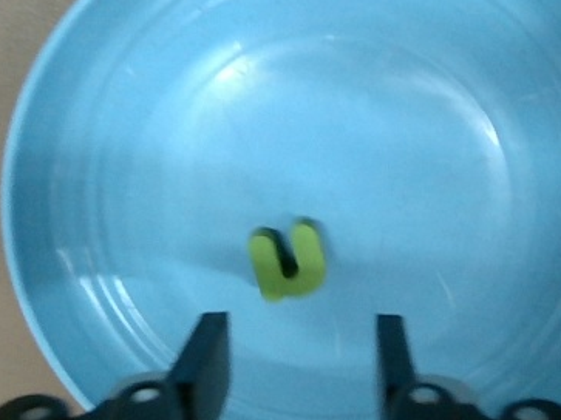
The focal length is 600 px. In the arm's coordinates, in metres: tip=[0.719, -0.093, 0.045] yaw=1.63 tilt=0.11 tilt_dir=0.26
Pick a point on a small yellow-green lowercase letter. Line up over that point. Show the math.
Small yellow-green lowercase letter: pixel (286, 260)
Going straight down, the gripper lands at: (304, 299)
Offset right in the image ~ -0.005 m
Offset up in the image ~ 0.014 m
Image right, in the arm's axes = (cos(yaw), sin(yaw)) = (cos(1.63), sin(1.63)) = (-0.059, 0.998)
Image up, in the arm's axes = (-sin(yaw), cos(yaw)) = (-0.998, -0.059)
Move = offset right * image right + offset up * image up = -0.005 * (-0.059, 0.998) + 0.014 * (-0.998, -0.059) = (-0.014, -0.006) m
New position = tip + move = (0.719, -0.093) + (-0.014, -0.006) = (0.705, -0.099) m
Length of the move = sqrt((-0.014)**2 + (-0.006)**2) = 0.015 m
Lined up before moving (within 0.02 m)? 0.015 < 0.02, so yes
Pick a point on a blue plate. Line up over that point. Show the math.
Blue plate: pixel (333, 28)
Going straight down, the gripper lands at: (304, 299)
Offset right in the image ~ 0.012 m
Offset up in the image ~ 0.091 m
Image right, in the arm's axes = (cos(yaw), sin(yaw)) = (cos(1.63), sin(1.63)) = (-0.059, 0.998)
Image up, in the arm's axes = (-sin(yaw), cos(yaw)) = (-0.998, -0.059)
Move = offset right * image right + offset up * image up = 0.012 * (-0.059, 0.998) + 0.091 * (-0.998, -0.059) = (-0.092, 0.007) m
New position = tip + move = (0.719, -0.093) + (-0.092, 0.007) = (0.627, -0.086) m
Length of the move = sqrt((-0.092)**2 + 0.007**2) = 0.092 m
Lined up before moving (within 0.02 m)? 0.092 >= 0.02, so no
